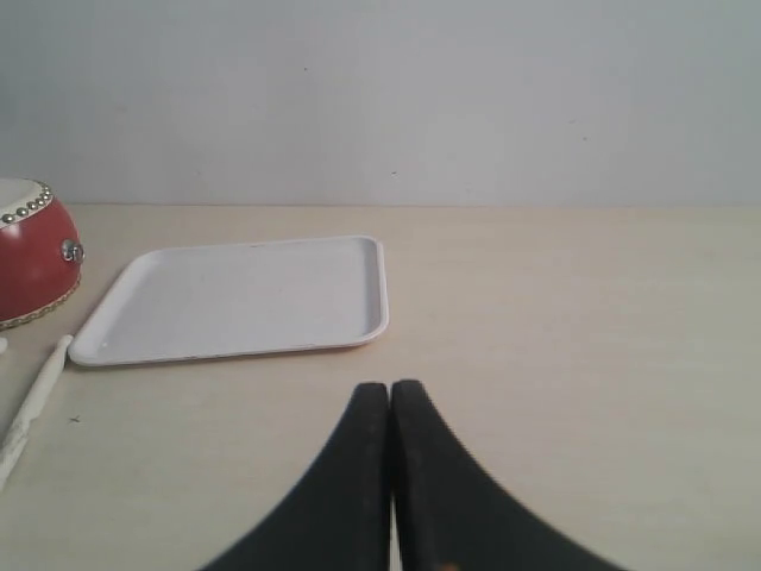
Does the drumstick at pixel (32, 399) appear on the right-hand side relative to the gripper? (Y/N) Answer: N
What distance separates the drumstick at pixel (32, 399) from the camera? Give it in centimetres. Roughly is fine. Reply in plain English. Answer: From where the picture was taken, the drumstick at pixel (32, 399) is about 44 centimeters away.
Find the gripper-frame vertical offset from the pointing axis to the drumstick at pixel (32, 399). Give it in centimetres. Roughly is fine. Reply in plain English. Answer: The up/down move of the end effector in its own frame that lines it up with the drumstick at pixel (32, 399) is 18 centimeters down.
